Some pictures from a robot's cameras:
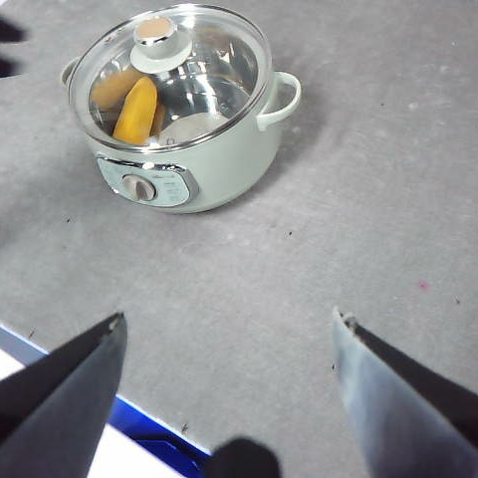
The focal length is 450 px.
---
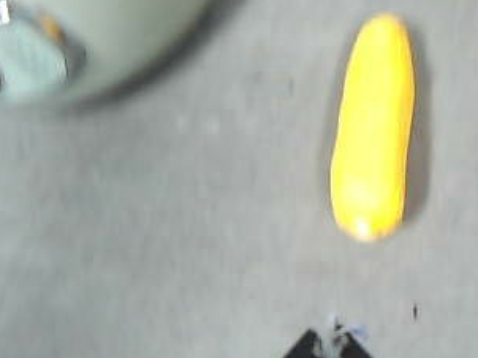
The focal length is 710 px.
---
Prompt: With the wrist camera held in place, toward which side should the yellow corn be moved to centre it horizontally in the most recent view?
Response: Left

